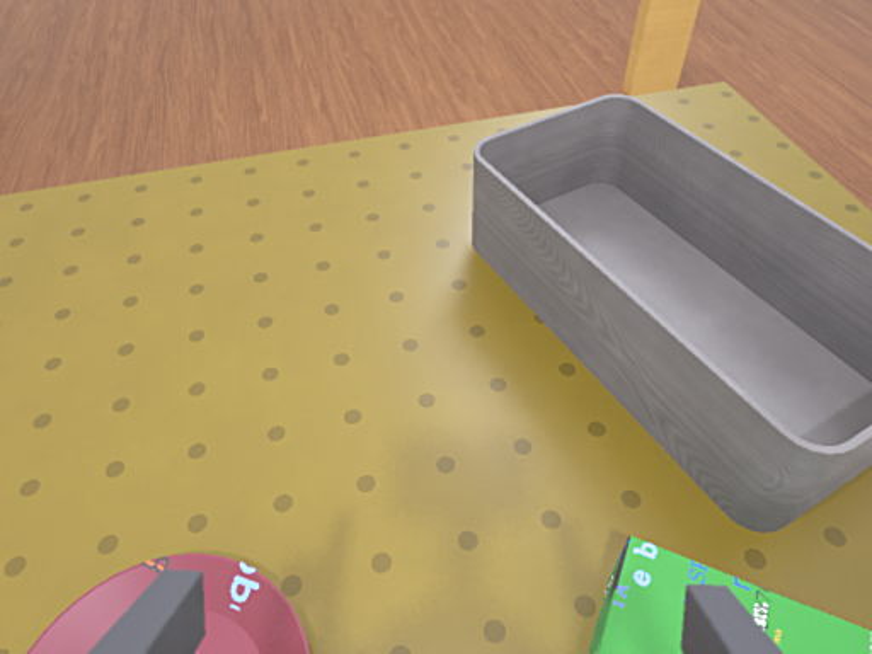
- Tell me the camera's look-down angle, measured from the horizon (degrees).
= 48
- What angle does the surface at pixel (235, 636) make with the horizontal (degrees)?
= 2
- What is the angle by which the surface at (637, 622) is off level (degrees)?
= 0
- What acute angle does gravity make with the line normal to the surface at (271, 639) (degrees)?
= 33
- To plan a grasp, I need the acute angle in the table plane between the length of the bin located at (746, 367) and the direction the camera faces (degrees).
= 29
